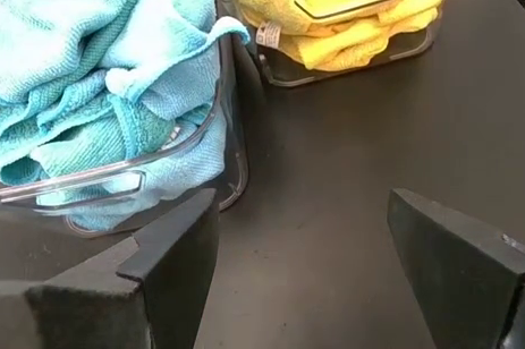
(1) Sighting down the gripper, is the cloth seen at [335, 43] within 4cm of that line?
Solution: No
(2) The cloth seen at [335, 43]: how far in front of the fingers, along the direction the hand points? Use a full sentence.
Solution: Along where the gripper points, the separation between its tips and the cloth seen at [335, 43] is 173mm.
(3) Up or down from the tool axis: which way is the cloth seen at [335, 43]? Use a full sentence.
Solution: In the gripper frame, the vertical direction toward the cloth seen at [335, 43] is up.
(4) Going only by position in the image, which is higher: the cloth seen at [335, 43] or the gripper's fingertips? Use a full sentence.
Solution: The cloth seen at [335, 43] is higher in the image.
